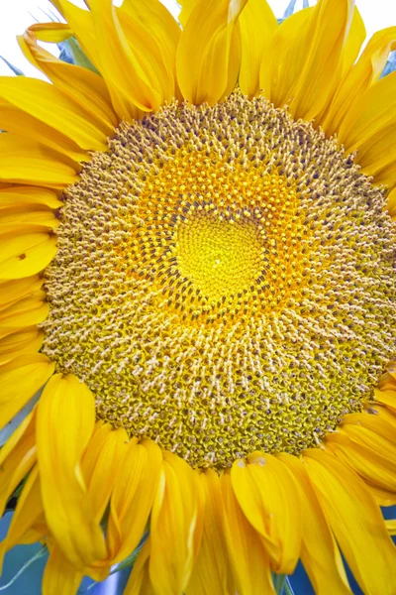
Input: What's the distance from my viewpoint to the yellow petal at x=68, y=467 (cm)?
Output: 36.9 centimetres.
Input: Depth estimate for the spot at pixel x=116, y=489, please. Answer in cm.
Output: 38.1 centimetres.
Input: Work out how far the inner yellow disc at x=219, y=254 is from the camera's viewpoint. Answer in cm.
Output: 42.3 centimetres.
